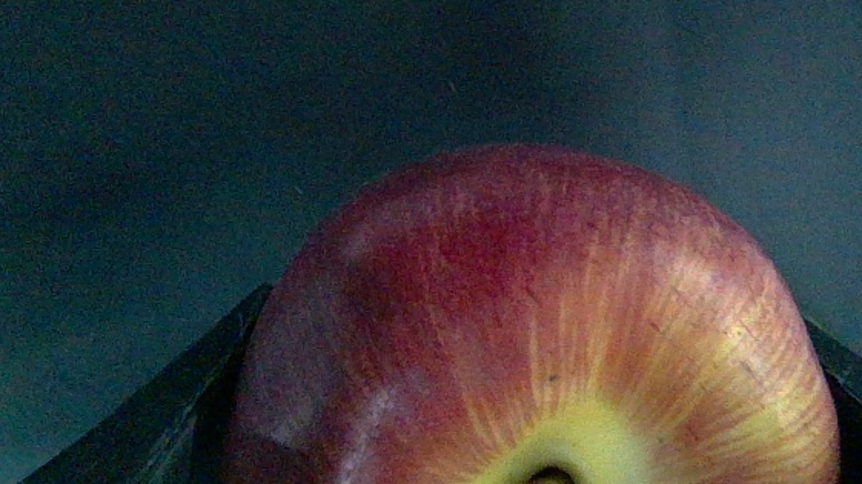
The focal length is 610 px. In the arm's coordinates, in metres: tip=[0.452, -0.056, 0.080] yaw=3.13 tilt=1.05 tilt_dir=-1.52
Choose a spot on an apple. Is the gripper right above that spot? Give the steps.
Apple: at (524, 332)
Going straight down, the gripper lands at: (509, 308)
Offset right in the image ~ 0.002 m
Offset up in the image ~ -0.015 m
Image right, in the arm's axes = (cos(yaw), sin(yaw)) = (cos(3.13), sin(3.13)) = (-1.000, 0.012)
Image up, in the arm's axes = (-sin(yaw), cos(yaw)) = (-0.012, -1.000)
Move = offset right * image right + offset up * image up = 0.002 * (-1.000, 0.012) + (-0.015) * (-0.012, -1.000) = (-0.002, 0.015) m
Goal = tip + move = (0.452, -0.056) + (-0.002, 0.015) = (0.450, -0.041) m
Distance to move = sqrt((-0.002)**2 + 0.015**2) = 0.015 m
Lined up (within 0.02 m)? 0.015 < 0.02, so yes
